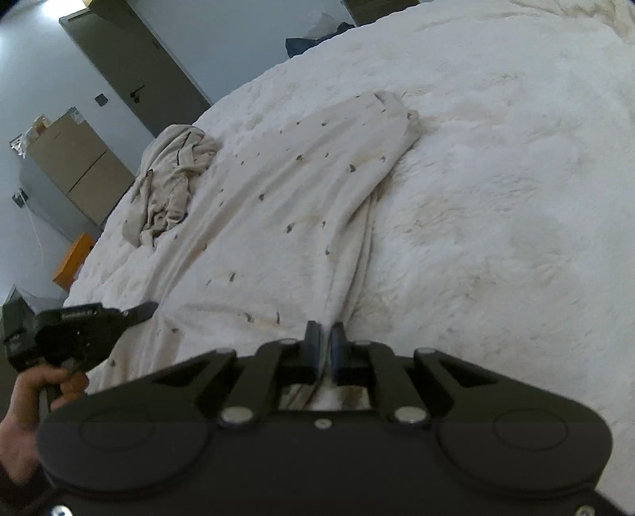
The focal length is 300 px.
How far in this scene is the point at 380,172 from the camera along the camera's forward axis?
0.206 metres

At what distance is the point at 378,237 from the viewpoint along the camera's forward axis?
0.190m

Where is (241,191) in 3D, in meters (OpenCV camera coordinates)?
(-0.088, -0.079, 0.294)

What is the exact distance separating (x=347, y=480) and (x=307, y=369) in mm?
55

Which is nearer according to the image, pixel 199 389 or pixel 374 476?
pixel 374 476

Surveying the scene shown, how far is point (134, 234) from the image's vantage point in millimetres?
442

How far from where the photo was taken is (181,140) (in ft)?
1.607

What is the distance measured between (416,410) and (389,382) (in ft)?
0.051

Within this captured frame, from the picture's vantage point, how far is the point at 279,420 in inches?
2.39

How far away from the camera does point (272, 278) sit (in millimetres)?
203

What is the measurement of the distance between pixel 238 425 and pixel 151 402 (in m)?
0.024

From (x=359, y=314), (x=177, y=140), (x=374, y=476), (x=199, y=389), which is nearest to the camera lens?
(x=374, y=476)

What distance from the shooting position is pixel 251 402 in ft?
0.214

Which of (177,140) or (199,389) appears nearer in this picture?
(199,389)

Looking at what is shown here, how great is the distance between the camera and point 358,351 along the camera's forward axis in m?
0.103

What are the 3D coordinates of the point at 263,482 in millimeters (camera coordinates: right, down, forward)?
(-11, 38, 41)

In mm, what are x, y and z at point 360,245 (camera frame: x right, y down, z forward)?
(21, -14, 184)

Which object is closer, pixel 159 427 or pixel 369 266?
pixel 159 427

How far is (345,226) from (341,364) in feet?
0.385

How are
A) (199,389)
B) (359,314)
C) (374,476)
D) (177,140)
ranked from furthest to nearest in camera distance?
(177,140) > (359,314) > (199,389) > (374,476)

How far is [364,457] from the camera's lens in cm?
4.8

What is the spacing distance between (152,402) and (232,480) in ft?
0.101

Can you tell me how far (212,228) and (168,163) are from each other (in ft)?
0.921
